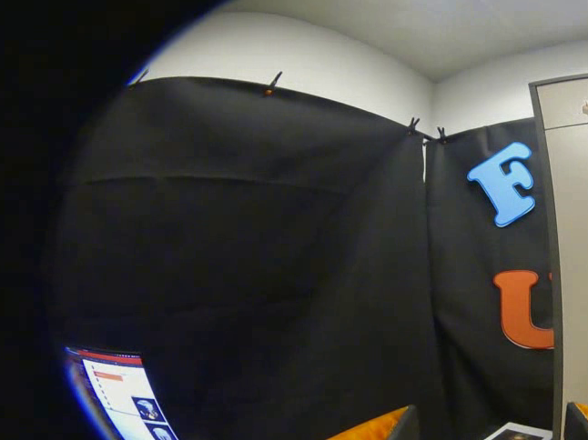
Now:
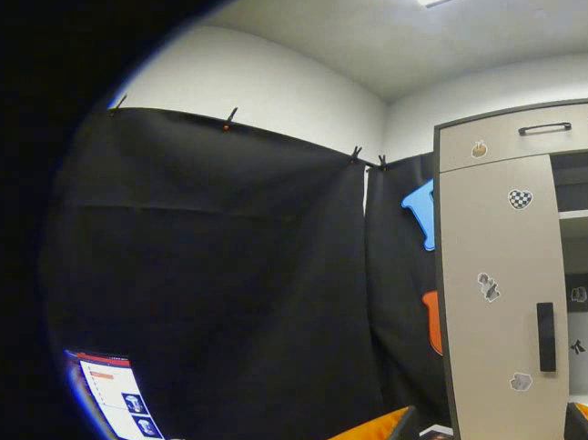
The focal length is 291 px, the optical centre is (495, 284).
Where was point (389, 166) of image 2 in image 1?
[449, 139]
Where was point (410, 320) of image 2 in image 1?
[480, 305]
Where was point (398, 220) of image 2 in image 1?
[463, 194]
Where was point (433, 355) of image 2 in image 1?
[508, 345]
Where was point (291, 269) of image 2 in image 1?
[344, 246]
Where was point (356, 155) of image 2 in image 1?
[413, 126]
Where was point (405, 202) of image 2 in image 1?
[471, 175]
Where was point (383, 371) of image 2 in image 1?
[445, 364]
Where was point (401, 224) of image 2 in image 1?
[468, 198]
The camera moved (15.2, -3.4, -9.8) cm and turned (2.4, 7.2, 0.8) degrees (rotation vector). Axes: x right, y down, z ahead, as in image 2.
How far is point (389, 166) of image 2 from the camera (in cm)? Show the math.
Match in image 1: (449, 139)
Lens distortion: too large to triangulate
Depth by eye ~ 118.7 cm
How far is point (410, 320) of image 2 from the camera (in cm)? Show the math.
Match in image 1: (480, 305)
Lens distortion: too large to triangulate
Depth by eye ~ 110.1 cm
